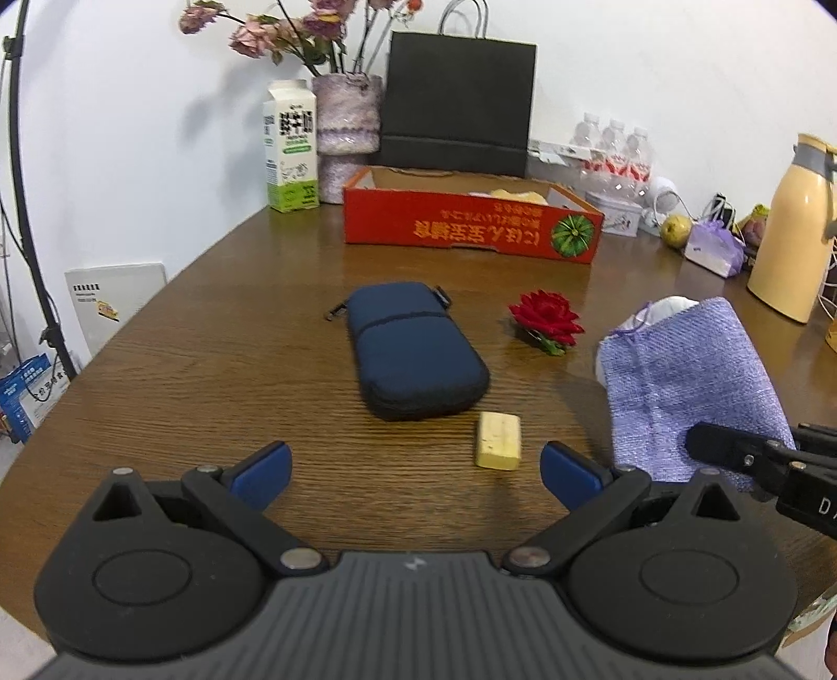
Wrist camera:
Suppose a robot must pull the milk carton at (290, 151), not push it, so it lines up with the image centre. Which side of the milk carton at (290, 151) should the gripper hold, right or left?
right

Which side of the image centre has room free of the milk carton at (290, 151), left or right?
right

